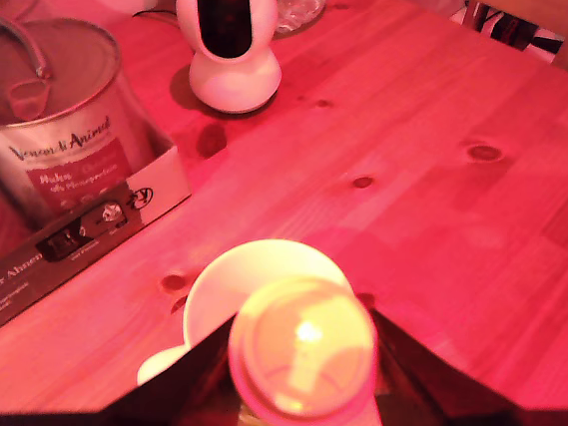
Query: Seen from the camera, which is farther off, the point at x=77, y=399 or the tan coffee capsule at x=302, y=352?
Result: The point at x=77, y=399.
Query: The point at x=28, y=276 and the point at x=328, y=243: which one is nearer to the camera?
Result: The point at x=28, y=276.
Query: Measured from the camera, is the point at x=265, y=148 farther than the point at x=419, y=242? Write 1 for yes and 0 for no.
Result: 1
Query: Please determine whether the point at x=313, y=379 is closer to the camera than the point at x=521, y=152. Write 1 for yes and 0 for no.
Result: 1
Query: What distance separates the point at x=265, y=148 from the tan coffee capsule at x=302, y=352? Roughly is fine.
Result: 298 mm.
